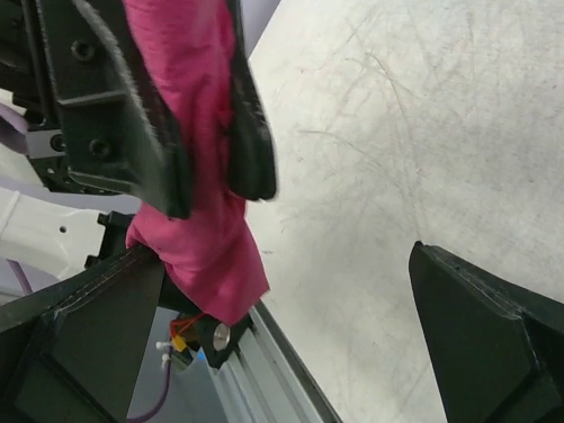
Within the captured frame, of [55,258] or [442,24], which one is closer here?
[442,24]

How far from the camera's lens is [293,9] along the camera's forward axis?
25.13 inches

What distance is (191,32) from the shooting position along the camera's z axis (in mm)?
77

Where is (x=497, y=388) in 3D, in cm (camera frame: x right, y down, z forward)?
(4.4, 3.6, 9.1)

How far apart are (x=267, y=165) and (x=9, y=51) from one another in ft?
0.580

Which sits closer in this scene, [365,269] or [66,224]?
[365,269]

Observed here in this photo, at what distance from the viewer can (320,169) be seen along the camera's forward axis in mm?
448

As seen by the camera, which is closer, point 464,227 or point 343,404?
point 464,227

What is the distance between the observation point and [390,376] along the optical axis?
0.998 feet

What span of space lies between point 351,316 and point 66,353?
28.2 cm

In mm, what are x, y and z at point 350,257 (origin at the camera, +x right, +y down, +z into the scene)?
(57, 38, 372)

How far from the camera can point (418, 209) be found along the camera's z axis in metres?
0.333

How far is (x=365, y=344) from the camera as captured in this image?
1.080ft

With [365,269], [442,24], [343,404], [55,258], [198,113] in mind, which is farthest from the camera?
[55,258]

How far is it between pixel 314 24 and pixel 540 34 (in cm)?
32.8

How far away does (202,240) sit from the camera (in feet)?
0.338

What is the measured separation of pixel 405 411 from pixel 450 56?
27.3 cm

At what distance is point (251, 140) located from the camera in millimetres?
84

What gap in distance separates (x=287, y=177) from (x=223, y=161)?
0.398 metres

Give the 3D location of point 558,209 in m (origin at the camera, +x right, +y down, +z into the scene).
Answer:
(0.160, -0.001, 0.253)

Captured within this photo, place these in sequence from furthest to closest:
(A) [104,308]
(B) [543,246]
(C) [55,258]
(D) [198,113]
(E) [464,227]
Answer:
(C) [55,258]
(E) [464,227]
(B) [543,246]
(A) [104,308]
(D) [198,113]

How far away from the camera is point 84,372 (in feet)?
0.320

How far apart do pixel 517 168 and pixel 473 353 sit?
218 mm
